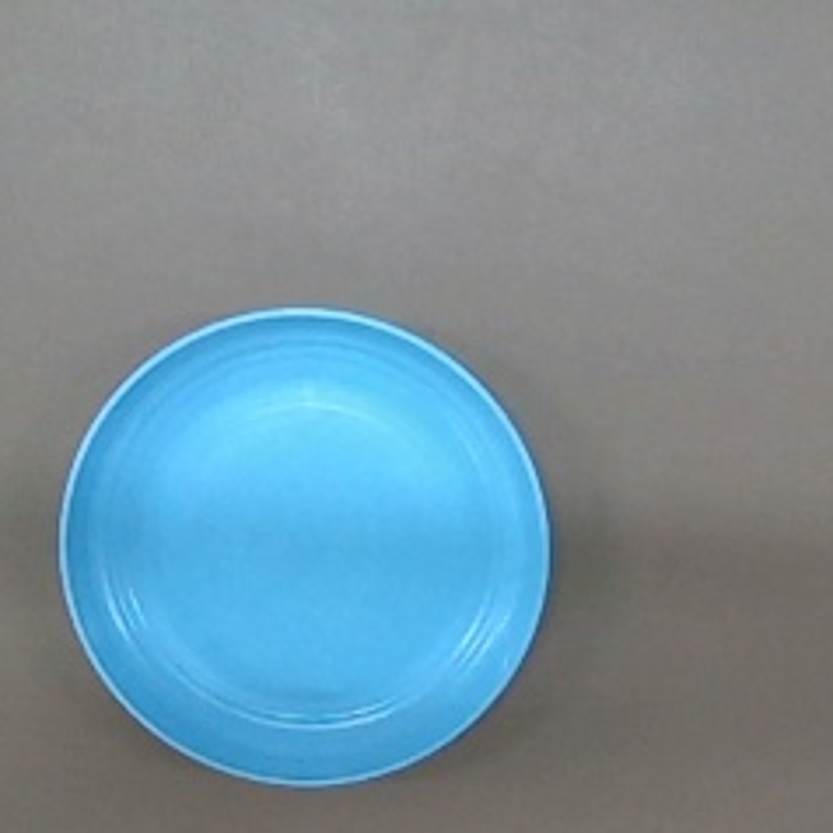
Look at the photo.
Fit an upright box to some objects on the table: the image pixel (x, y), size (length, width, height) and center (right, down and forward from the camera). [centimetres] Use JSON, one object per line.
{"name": "blue plate", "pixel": [299, 544], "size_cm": [19.3, 19.3, 2.0], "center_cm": [-4.5, 5.5, 56.2]}

